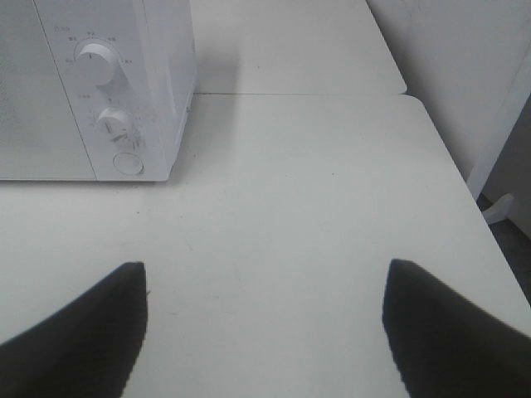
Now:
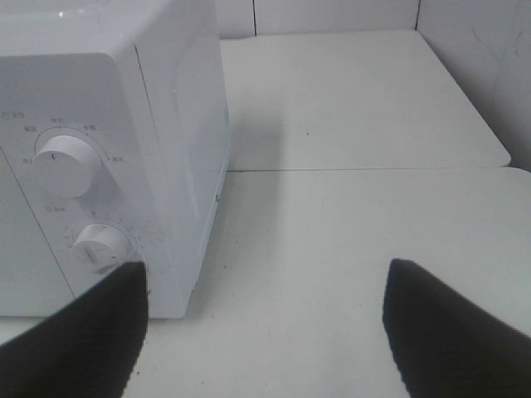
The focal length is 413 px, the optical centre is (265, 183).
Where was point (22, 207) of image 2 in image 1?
[61, 94]
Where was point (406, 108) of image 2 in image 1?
[339, 49]
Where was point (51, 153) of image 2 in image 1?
[89, 54]
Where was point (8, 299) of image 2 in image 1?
[41, 167]
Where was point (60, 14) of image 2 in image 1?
out of view
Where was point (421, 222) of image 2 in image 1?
[335, 129]
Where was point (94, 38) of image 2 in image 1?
out of view
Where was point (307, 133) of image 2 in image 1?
[259, 66]
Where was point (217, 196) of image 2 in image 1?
[188, 108]
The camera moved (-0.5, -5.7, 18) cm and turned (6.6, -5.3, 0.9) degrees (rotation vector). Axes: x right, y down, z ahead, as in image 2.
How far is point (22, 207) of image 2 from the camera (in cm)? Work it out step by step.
In image 1: (61, 94)
Lens distortion: small
Corrected for the turn = (61, 94) rotated by (-6.6, 5.3, -0.9) degrees = (109, 148)
Disparity in x = 109 - 22 = 87 px
Pixels from centre = 109 - 265 = -156 px
Depth = (focal length × move right - pixels from centre × move ahead) / disparity = (413 × (-0.5) - (-156) × 18) / 87 = (-206.5 - (-2808)) / 87 = 2601.5 / 87 = 29.9 cm
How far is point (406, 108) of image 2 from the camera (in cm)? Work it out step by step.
In image 1: (339, 49)
Lens distortion: small
Corrected for the turn = (339, 49) rotated by (-6.6, 5.3, -0.9) degrees = (375, 96)
Disparity in x = 375 - 406 = -31 px
Pixels from centre = 375 - 265 = 110 px
Depth = (focal length × move right - pixels from centre × move ahead) / disparity = (413 × (-0.5) - 110 × 18) / (-31) = (-206.5 - 1980) / (-31) = -2186.5 / (-31) = 70.5 cm
